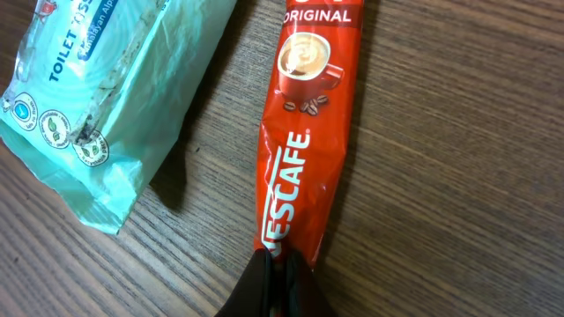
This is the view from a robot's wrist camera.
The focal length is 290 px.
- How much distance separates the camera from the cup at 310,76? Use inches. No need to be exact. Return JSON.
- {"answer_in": 4}
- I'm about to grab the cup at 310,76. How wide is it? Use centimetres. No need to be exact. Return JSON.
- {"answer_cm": 2}
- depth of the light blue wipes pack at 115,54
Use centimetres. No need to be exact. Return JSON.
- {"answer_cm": 10}
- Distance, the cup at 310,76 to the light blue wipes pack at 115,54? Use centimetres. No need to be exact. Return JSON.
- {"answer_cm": 7}
